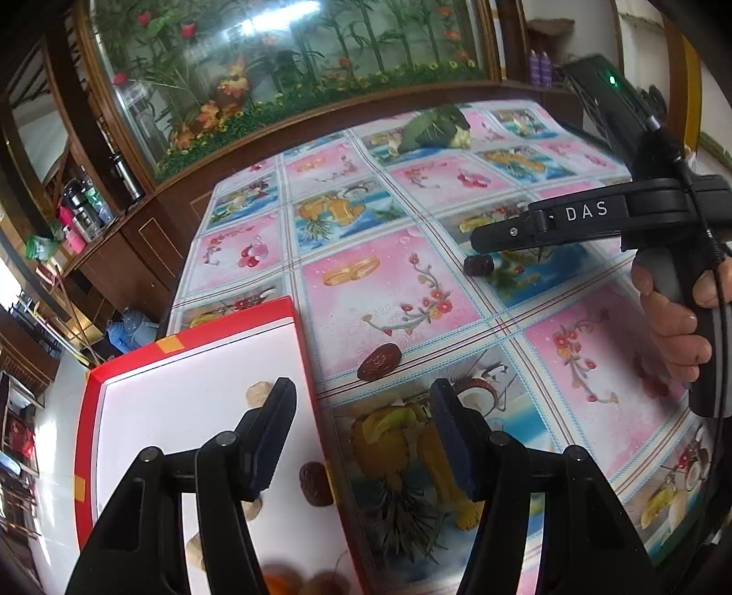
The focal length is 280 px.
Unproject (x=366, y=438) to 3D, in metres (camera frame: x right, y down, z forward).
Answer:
(0.002, 0.080, 0.162)

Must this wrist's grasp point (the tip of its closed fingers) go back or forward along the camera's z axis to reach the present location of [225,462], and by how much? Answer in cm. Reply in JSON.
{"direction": "back", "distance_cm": 6.7}

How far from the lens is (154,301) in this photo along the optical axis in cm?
123.9

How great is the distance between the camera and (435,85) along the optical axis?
3.209 ft

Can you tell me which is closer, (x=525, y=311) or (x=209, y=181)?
(x=525, y=311)

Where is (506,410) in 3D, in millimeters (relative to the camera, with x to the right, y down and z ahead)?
(89, 62, 151)

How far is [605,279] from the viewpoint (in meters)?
0.18

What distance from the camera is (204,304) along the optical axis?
10.77 inches

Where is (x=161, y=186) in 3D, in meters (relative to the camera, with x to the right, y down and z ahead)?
(-0.949, -0.577, 0.982)

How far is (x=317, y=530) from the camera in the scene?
12.4cm

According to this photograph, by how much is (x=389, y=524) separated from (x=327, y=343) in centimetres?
13.7

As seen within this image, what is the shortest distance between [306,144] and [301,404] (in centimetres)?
50.4

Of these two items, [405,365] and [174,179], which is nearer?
[405,365]

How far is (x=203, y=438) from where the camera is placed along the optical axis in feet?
0.56

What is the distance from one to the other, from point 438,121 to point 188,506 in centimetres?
56.0

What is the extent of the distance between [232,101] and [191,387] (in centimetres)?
124.2

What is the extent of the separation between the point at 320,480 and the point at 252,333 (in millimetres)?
134

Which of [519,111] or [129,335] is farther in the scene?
[129,335]

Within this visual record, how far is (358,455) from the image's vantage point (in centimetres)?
15.6

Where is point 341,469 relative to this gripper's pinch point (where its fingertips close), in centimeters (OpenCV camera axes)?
(-1.3, 6.3, 2.2)

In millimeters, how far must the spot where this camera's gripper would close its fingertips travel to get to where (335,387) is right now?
65

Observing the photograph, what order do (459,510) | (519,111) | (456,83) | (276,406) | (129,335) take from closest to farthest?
1. (276,406)
2. (459,510)
3. (519,111)
4. (456,83)
5. (129,335)

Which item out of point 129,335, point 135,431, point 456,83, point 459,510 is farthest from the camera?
point 129,335

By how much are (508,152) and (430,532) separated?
1.625ft

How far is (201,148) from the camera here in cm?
96.5

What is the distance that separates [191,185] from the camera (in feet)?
3.36

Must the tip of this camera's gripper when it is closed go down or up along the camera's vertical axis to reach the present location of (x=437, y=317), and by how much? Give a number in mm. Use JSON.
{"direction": "up", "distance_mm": 29}
